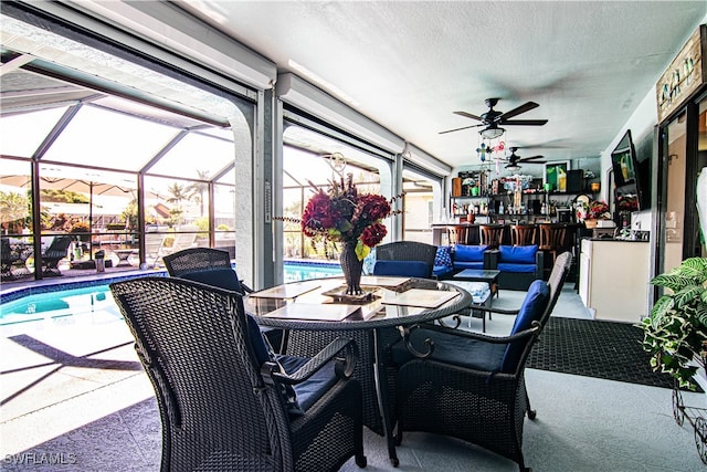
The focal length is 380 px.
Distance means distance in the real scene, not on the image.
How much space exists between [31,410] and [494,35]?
172 inches

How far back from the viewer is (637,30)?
10.4 feet

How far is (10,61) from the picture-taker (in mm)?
3434

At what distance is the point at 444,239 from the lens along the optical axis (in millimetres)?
10688

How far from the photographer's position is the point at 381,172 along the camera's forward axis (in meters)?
7.50

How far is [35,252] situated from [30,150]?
6.27 ft

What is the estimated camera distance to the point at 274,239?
160 inches

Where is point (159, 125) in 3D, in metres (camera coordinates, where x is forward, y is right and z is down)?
(7.43, -3.75, -2.14)

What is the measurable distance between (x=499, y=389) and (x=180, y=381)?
1.39 meters

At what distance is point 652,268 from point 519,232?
423cm

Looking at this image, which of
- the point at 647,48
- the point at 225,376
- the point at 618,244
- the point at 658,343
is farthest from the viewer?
the point at 618,244

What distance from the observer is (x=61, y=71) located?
395 cm

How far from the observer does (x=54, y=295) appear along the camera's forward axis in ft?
23.0

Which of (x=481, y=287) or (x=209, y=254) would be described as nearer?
(x=209, y=254)

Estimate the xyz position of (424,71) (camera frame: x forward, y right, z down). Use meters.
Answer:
(4.04, 0.75, -1.73)

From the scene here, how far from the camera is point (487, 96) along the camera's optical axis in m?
4.88

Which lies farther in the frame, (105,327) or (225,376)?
(105,327)

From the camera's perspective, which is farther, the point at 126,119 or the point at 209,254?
the point at 126,119

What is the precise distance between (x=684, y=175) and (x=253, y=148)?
12.7 ft

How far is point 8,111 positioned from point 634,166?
8637 millimetres

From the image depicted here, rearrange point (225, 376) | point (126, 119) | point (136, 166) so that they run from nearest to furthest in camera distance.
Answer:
1. point (225, 376)
2. point (126, 119)
3. point (136, 166)

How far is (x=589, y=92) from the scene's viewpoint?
185 inches

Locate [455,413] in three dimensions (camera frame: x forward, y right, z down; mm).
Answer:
(1922, 511, 889)
